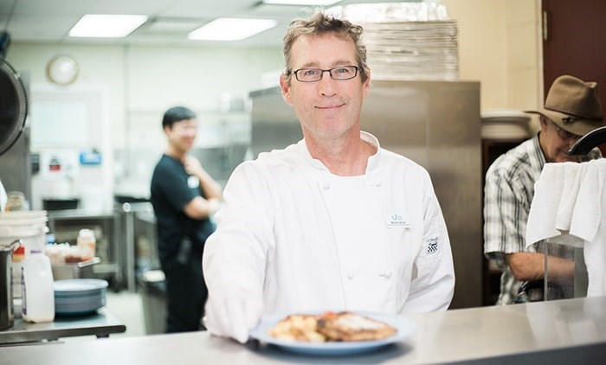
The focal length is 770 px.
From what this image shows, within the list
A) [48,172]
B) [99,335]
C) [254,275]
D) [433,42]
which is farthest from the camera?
[48,172]

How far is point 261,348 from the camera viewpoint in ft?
4.08

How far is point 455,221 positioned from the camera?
369 centimetres

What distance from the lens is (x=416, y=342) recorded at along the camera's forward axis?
1.25 m

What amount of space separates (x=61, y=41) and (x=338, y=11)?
648 cm

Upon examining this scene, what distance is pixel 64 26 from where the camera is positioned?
8.20m

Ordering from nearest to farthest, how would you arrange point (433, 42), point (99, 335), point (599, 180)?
point (599, 180)
point (99, 335)
point (433, 42)

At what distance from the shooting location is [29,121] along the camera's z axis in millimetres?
4461

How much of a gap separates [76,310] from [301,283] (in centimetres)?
146

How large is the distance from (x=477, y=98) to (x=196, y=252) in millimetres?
2289

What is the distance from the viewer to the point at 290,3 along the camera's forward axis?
6.98 metres

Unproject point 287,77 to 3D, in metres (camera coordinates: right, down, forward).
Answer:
(-0.04, -0.30, 2.21)

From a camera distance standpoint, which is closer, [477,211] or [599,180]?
[599,180]

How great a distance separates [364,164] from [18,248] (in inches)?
62.5

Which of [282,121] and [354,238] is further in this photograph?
[282,121]

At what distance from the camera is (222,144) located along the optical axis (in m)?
10.0

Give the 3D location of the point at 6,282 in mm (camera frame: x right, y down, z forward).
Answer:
(-1095, 369, 2861)

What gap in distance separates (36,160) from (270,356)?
8.32 m

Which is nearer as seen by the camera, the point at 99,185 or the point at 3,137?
the point at 3,137

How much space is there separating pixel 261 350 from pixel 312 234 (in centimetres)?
90

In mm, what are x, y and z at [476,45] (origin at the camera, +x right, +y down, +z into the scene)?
(883, -698, 3939)

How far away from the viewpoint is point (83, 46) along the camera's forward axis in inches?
373

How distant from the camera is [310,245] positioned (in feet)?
6.91
